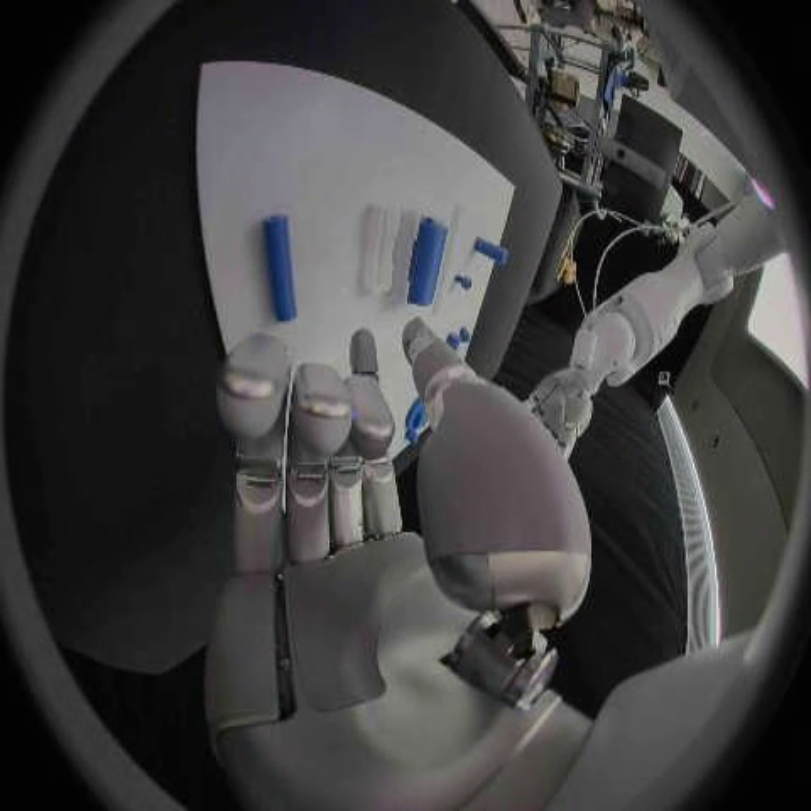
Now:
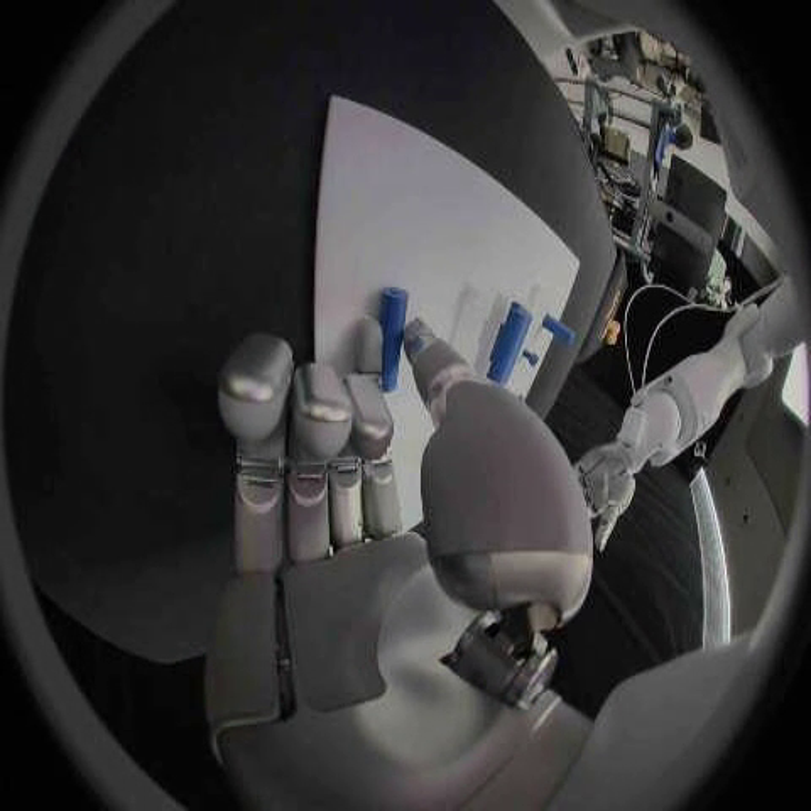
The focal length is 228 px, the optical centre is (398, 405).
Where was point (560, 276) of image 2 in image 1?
[489, 198]
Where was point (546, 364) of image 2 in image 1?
[488, 293]
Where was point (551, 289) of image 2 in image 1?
[479, 211]
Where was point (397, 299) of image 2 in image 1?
[276, 223]
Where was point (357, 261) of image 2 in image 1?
[239, 197]
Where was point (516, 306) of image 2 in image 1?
[429, 221]
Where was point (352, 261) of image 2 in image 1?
[234, 199]
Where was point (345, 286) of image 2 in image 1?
[230, 224]
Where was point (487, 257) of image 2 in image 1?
[389, 175]
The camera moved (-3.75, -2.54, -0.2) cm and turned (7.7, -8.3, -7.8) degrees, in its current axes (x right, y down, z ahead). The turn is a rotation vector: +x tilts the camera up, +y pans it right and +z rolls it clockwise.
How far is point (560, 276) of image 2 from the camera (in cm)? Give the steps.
Match in image 1: (489, 198)
Lens distortion: too large to triangulate
Depth ≈ 24.4 cm
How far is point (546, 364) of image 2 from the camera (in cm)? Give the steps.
Match in image 1: (488, 293)
Lens distortion: too large to triangulate
Depth ≈ 40.2 cm
